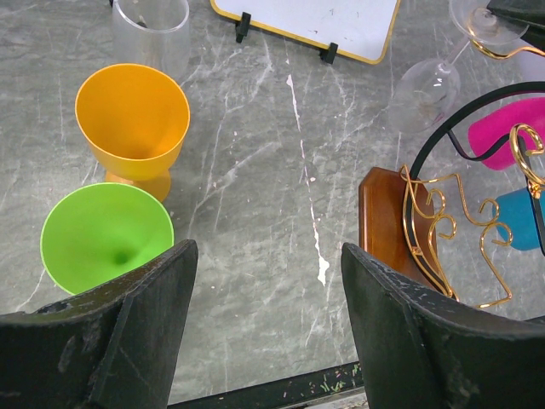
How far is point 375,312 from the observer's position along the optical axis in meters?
0.097

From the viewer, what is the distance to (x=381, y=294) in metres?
0.095

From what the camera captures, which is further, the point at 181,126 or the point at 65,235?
the point at 181,126

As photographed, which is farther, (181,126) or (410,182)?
(410,182)

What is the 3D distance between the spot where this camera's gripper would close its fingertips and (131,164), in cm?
15.6

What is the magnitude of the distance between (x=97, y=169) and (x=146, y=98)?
14.6cm

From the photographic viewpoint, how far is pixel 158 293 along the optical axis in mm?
98

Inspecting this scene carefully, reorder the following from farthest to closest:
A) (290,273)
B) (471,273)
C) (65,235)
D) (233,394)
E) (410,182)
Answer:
(471,273) → (410,182) → (290,273) → (233,394) → (65,235)

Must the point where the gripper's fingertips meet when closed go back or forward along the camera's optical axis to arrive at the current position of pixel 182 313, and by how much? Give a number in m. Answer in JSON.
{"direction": "back", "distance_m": 0.023}

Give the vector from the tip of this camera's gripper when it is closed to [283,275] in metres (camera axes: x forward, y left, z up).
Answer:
(0.284, -0.014, -0.071)

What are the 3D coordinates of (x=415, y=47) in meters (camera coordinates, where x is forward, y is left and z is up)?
(0.651, -0.283, 0.314)

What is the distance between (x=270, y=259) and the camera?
433 mm

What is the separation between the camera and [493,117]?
0.455 meters

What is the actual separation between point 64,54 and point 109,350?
0.465 meters

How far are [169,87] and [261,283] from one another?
25.4 centimetres

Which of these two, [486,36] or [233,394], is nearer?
[486,36]

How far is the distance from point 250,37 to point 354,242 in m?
0.352

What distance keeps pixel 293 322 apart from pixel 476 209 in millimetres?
403

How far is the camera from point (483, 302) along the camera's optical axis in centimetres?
53.7

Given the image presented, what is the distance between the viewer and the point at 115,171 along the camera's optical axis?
10.75 inches

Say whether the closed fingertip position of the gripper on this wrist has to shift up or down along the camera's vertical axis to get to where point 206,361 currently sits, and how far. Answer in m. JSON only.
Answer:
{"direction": "down", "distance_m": 0.157}

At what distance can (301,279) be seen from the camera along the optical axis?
441 millimetres

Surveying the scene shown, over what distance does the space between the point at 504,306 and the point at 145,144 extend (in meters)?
0.606

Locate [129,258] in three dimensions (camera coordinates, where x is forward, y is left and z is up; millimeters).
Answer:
(328, 140, -51)

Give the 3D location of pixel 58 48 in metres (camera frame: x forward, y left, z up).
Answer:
(0.412, 0.267, 0.197)

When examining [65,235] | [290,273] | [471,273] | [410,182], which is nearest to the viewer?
[65,235]

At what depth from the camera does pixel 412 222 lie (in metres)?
0.492
